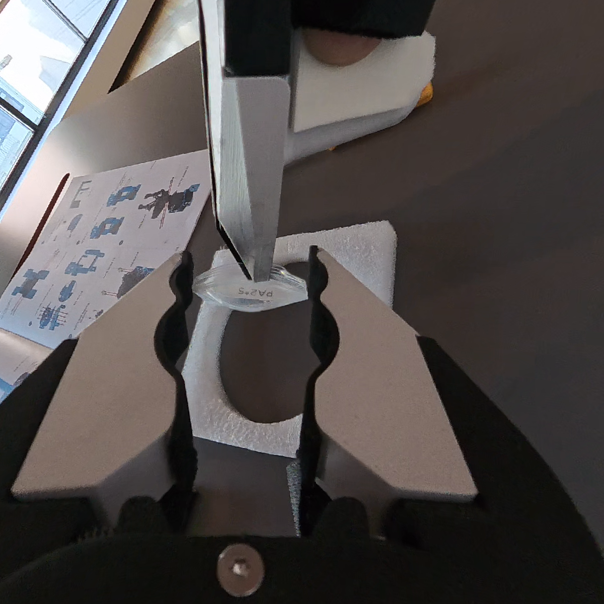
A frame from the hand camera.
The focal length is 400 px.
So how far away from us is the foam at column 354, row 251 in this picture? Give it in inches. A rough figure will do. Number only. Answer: 8
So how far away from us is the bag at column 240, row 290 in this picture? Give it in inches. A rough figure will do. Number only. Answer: 5
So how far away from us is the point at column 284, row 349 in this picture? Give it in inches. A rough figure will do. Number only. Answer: 9
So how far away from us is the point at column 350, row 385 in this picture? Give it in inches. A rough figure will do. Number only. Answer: 3
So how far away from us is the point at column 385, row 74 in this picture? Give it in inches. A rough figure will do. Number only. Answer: 4
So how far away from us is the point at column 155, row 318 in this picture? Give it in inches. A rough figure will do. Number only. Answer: 4
